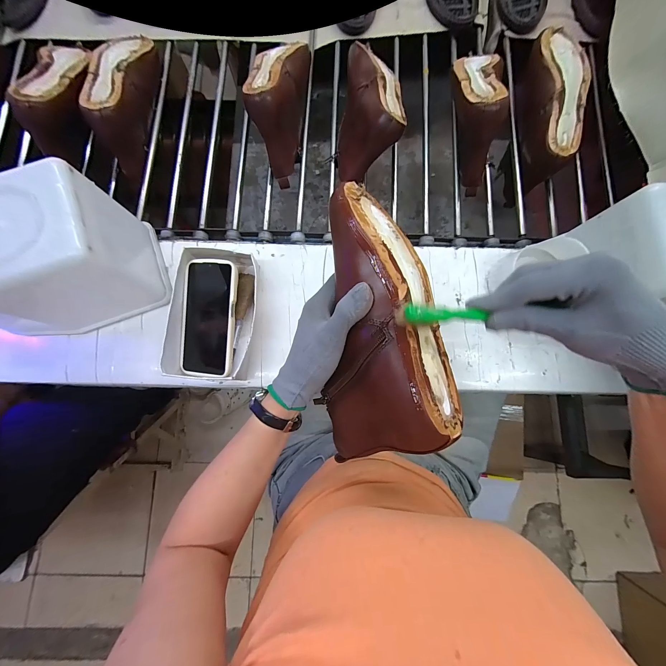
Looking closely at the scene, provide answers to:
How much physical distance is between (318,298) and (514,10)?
2.628 feet

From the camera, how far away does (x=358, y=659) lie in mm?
145

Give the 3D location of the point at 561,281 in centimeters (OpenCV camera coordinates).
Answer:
(16.2, -3.6, 20.1)

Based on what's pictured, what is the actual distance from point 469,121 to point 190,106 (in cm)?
52.2

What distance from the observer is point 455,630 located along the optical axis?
16.2 cm

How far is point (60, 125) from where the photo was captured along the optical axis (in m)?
0.472

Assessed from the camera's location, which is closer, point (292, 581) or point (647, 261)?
point (292, 581)

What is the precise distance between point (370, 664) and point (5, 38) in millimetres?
1149

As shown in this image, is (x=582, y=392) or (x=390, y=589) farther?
(x=582, y=392)

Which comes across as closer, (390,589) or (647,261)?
(390,589)

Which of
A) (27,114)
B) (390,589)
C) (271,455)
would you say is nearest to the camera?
(390,589)

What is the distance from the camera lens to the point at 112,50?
49.8 centimetres

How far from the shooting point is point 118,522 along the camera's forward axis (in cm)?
127.6

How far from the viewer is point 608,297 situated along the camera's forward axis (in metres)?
0.192

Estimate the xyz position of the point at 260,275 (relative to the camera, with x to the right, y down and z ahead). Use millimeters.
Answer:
(-117, -94, 458)

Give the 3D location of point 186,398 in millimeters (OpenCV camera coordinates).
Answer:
(-622, 279, 1201)

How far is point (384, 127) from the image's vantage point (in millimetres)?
439

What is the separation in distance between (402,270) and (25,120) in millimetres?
622

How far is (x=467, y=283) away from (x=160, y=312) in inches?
19.42

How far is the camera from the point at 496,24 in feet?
1.970

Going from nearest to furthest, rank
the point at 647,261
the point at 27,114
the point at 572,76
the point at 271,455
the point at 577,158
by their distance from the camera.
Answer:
the point at 271,455 < the point at 647,261 < the point at 27,114 < the point at 572,76 < the point at 577,158

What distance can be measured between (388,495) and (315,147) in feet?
2.567

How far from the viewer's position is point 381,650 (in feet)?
0.487
